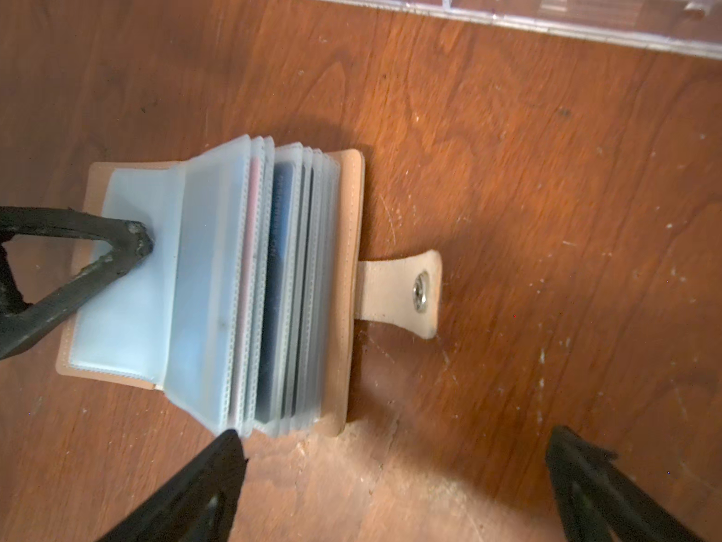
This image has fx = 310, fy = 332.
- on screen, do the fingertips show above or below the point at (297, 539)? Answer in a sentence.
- In the 2D image, the fingertips are above the point at (297, 539).
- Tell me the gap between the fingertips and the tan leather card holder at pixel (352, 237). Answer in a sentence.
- The tan leather card holder at pixel (352, 237) is located 2.7 inches from the end effector's fingertips.
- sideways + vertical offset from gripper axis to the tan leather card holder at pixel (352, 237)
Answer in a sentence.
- Move the gripper 0.7 inches to the left and 1.8 inches up.
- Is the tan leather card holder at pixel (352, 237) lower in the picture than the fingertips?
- No.
